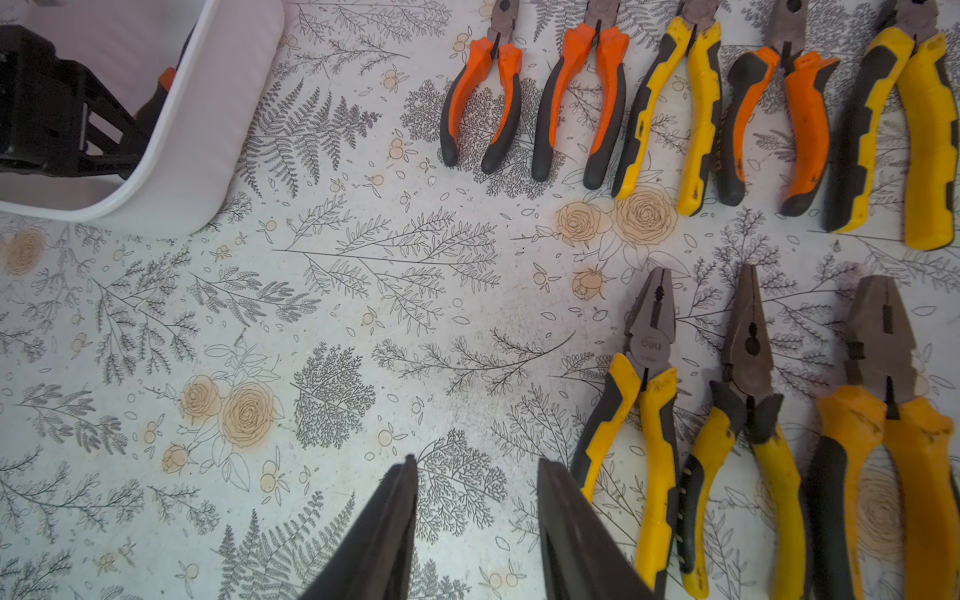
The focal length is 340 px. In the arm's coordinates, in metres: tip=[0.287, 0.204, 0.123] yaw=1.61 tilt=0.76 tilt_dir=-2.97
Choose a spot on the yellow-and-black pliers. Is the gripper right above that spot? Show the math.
Yellow-and-black pliers: at (641, 376)
Going straight down, the gripper lands at: (496, 441)
Error right in the image ≈ 0.080 m
Error up in the image ≈ 0.034 m
Image right, in the arm's axes = (cos(yaw), sin(yaw)) = (cos(1.61), sin(1.61)) = (-0.039, 0.999)
Image up, in the arm's axes = (-sin(yaw), cos(yaw)) = (-0.999, -0.039)
Move = error right × image right + error up × image up = 0.080 × (-0.039, 0.999) + 0.034 × (-0.999, -0.039) = (-0.037, 0.079) m
Target = tip + move = (0.287, 0.204) + (-0.037, 0.079) = (0.250, 0.283) m
Length of the move = √((-0.037)² + 0.079²) = 0.087 m
Lined up (within 0.02 m)? 0.087 ≥ 0.02, so no
